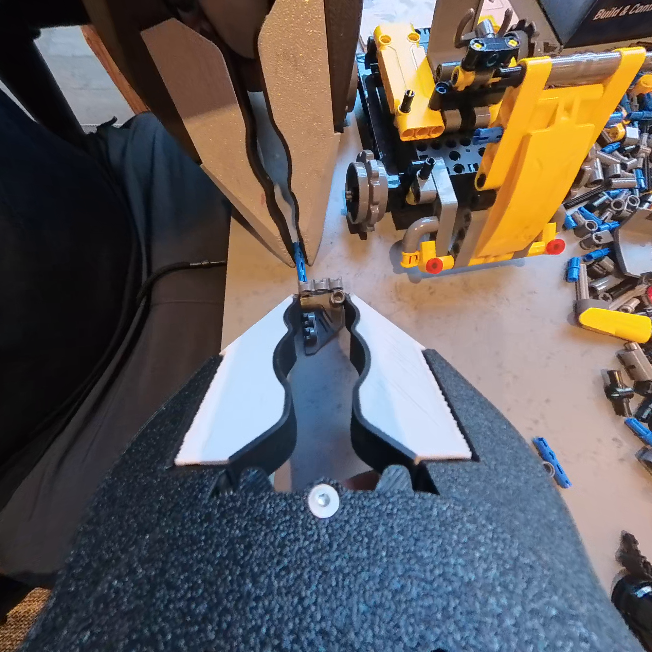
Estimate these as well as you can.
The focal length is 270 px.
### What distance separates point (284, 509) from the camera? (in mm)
roughly 50 mm

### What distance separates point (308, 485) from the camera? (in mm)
roughly 135 mm

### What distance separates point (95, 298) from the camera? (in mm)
roughly 213 mm

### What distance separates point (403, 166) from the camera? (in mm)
roughly 151 mm

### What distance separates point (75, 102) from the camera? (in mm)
roughly 1026 mm

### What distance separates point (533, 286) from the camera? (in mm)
roughly 163 mm

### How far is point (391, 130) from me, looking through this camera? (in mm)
roughly 157 mm

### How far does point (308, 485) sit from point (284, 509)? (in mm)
roughly 96 mm

